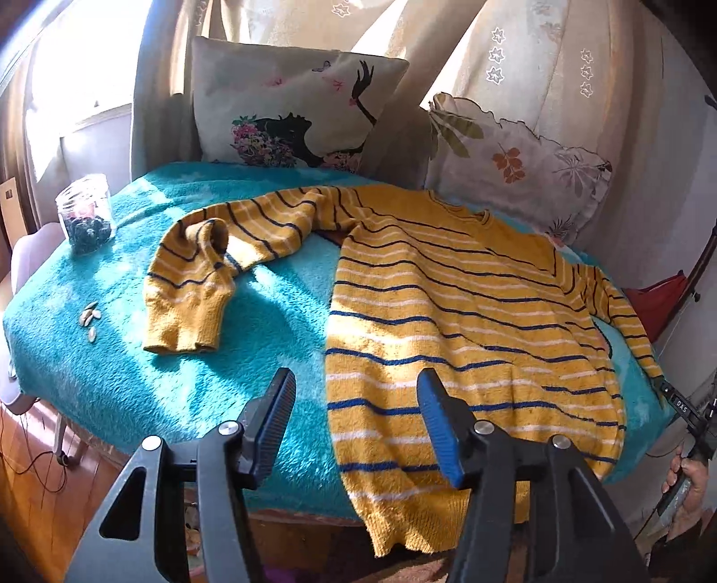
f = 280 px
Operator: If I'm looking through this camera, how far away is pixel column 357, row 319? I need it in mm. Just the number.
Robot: 225
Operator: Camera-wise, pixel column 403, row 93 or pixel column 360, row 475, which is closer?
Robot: pixel column 360, row 475
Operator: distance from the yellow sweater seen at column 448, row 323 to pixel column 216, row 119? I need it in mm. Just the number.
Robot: 492
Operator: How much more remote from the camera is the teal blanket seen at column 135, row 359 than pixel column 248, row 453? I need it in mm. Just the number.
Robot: 96
